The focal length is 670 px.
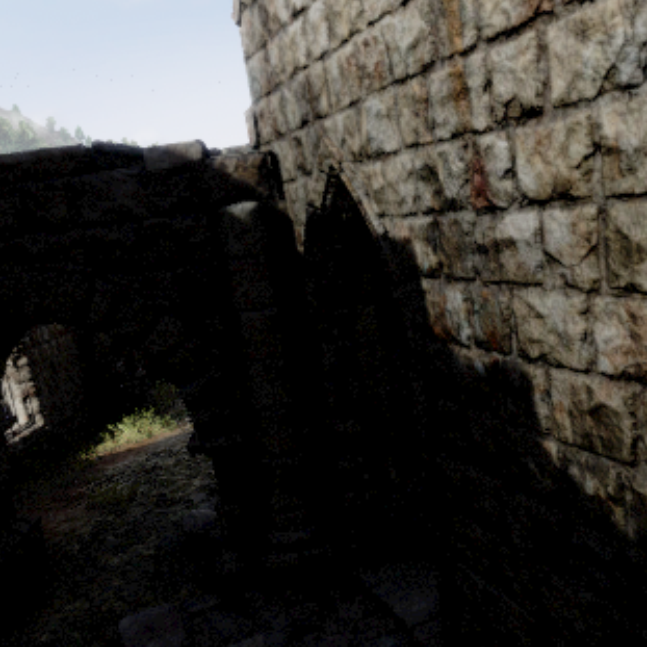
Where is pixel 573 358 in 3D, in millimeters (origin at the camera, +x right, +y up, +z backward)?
(1252, -177, -3229)

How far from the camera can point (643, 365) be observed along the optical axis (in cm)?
282

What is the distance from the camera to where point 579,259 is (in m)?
3.06

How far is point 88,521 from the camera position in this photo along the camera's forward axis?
10.9 m

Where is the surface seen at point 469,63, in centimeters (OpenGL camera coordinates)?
(79, 139, -356)

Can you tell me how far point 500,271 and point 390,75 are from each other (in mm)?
1583

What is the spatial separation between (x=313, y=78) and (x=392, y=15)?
138 cm

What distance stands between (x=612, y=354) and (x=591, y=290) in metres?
0.31

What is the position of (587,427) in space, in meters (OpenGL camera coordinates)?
(1.33, -0.52, -3.22)

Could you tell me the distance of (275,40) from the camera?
6054 millimetres

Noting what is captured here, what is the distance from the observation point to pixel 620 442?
3029 millimetres

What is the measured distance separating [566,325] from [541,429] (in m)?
0.67

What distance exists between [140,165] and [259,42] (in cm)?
163

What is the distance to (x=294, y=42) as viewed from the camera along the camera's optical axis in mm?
5675

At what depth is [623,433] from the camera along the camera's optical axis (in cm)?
301

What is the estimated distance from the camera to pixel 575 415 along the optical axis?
329 centimetres

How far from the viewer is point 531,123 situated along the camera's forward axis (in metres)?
3.20
